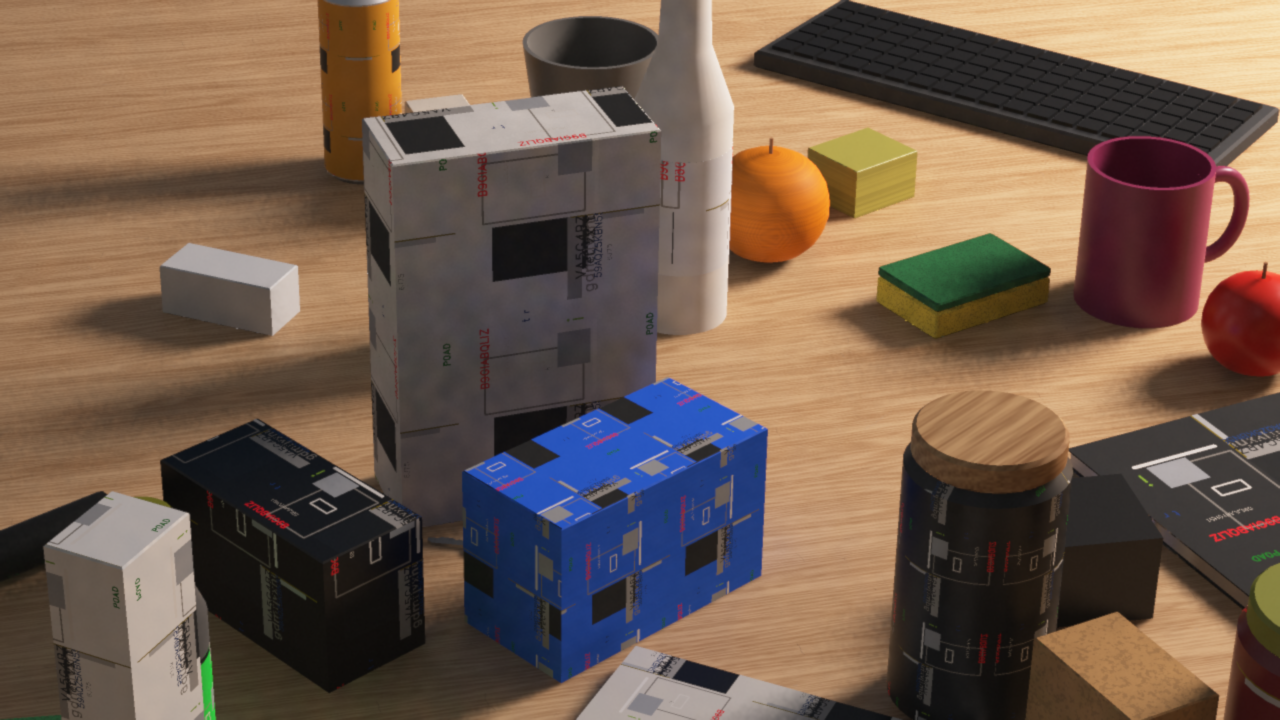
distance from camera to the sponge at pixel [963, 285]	5.5 feet
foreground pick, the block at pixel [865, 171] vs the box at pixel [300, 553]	the box
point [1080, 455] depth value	5.0 feet
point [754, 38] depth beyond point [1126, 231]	1.4 feet
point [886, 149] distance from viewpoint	6.0 feet
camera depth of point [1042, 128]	6.3 feet
